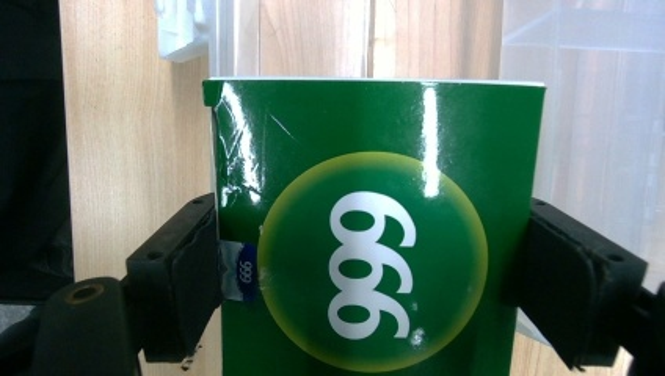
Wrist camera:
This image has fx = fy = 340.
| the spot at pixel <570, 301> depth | 68 mm. |
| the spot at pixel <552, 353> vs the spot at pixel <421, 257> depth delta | 193 mm. |
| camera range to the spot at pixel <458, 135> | 74 mm. |
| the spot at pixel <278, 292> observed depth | 82 mm. |
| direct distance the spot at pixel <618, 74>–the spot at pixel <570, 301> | 277 mm. |
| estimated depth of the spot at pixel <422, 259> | 79 mm. |
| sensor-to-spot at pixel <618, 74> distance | 258 mm. |
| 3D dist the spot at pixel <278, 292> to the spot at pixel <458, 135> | 55 mm. |
